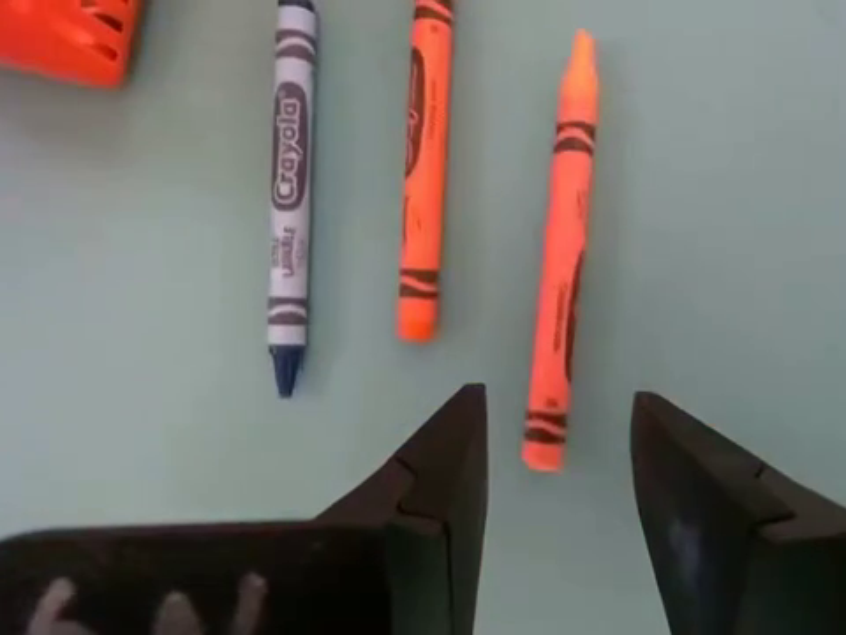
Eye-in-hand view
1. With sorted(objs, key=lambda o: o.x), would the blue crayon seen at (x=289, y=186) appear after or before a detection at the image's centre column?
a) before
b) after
a) before
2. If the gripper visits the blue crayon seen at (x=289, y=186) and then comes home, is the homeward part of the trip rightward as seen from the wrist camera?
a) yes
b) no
a) yes
